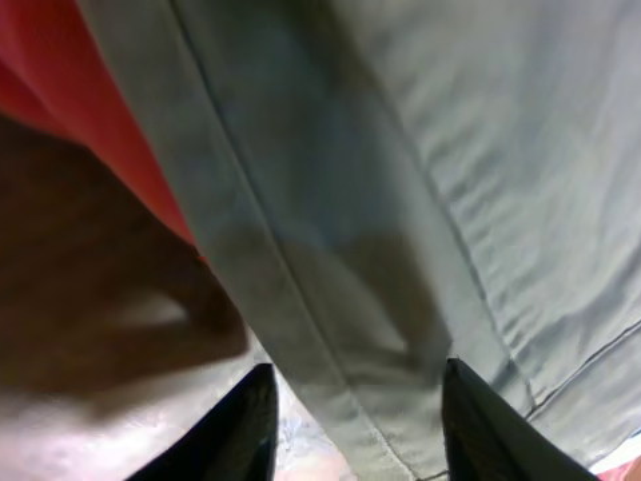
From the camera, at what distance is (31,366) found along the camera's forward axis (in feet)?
0.290

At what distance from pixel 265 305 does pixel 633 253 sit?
105 millimetres

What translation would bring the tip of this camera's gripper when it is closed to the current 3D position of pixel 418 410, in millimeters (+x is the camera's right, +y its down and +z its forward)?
(16, 6, 7)

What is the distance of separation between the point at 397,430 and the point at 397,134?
6.9 cm

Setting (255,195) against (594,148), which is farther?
(594,148)

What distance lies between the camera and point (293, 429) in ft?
0.381

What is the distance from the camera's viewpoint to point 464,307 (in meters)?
0.099

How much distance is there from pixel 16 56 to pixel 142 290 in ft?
0.153

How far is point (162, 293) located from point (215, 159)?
3.8cm

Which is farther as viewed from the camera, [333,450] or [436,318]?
[333,450]

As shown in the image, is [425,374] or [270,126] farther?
[425,374]

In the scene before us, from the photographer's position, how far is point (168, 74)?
0.064 m

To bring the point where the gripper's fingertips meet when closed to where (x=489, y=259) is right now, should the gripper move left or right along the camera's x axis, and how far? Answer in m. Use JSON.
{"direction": "right", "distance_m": 0.032}

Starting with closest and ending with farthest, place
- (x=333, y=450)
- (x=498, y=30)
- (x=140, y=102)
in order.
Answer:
(x=140, y=102), (x=498, y=30), (x=333, y=450)

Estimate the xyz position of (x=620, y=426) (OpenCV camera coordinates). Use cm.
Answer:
(9.8, 6.1, 13.3)

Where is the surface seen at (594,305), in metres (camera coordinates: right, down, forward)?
(0.077, 0.018, 0.115)

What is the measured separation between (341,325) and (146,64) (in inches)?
2.25

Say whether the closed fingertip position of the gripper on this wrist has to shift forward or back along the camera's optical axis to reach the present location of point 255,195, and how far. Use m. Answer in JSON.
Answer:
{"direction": "back", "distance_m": 0.021}

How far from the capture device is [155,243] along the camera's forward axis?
0.296 ft

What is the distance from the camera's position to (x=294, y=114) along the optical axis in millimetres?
73

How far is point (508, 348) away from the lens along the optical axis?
10.7cm

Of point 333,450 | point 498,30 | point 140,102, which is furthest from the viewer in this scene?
point 333,450

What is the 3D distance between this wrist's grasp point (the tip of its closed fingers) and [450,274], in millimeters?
34

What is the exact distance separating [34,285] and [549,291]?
11.5cm

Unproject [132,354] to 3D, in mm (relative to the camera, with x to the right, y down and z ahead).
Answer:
(-39, 24, 95)

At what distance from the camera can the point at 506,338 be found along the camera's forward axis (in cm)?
10.6

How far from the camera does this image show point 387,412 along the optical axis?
9.9cm
